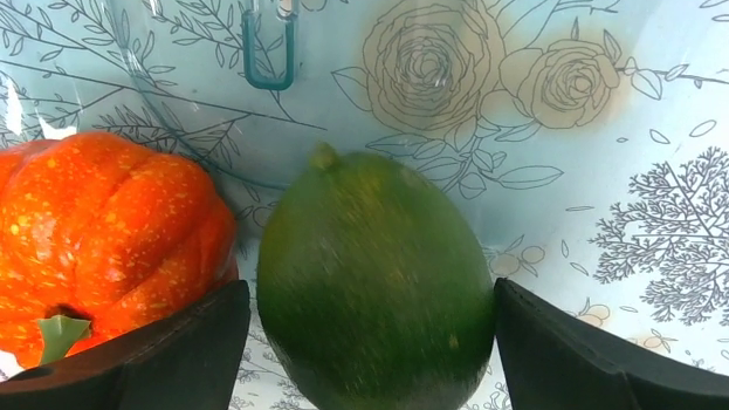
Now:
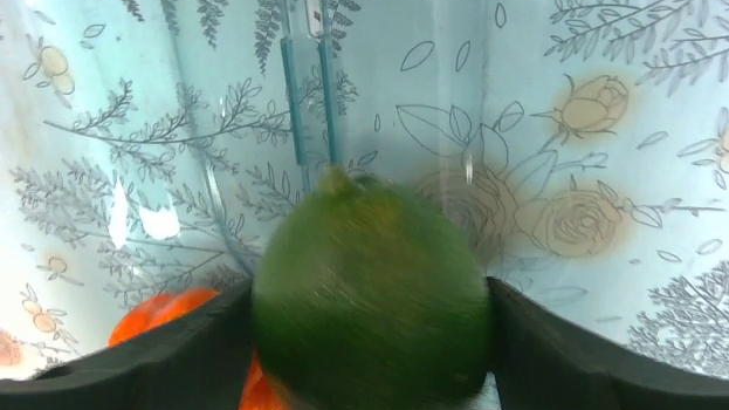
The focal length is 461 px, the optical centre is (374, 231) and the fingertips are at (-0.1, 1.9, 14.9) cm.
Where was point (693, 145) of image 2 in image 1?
out of view
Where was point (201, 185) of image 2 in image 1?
out of view
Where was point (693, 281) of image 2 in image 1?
[676, 169]
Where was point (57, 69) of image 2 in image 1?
out of view
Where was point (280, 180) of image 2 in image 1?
out of view
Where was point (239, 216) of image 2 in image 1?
[147, 34]
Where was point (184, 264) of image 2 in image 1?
[67, 100]
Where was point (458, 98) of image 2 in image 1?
out of view
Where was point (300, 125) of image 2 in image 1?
out of view
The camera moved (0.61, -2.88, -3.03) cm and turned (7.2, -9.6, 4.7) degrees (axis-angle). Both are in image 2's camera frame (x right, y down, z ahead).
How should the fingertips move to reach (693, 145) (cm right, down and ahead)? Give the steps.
Same point in image 1: out of view, so can't triangulate
Estimated depth: about 13.9 cm
Right of the camera = (x - centre x) * depth / focal length = (693 - 374) * 13.9 / 461 = 9.6 cm
Down from the camera = (y - centre y) * depth / focal length = (145 - 231) * 13.9 / 461 = -2.6 cm
Offset = (right, down, depth) - fingertips = (9.6, -2.6, 13.9) - (-0.1, 1.9, 14.9) = (9.7, -4.5, -1.0) cm
Between the fingers? no
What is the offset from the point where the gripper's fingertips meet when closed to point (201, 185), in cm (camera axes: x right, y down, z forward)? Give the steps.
Same point in image 1: out of view, so can't triangulate
Estimated depth: about 17.4 cm
Right of the camera = (x - centre x) * depth / focal length = (201 - 374) * 17.4 / 461 = -6.5 cm
Down from the camera = (y - centre y) * depth / focal length = (185 - 231) * 17.4 / 461 = -1.7 cm
Offset = (right, down, depth) - fingertips = (-6.5, -1.7, 17.4) - (-0.1, 1.9, 14.9) = (-6.4, -3.6, 2.5) cm
Between the fingers? no
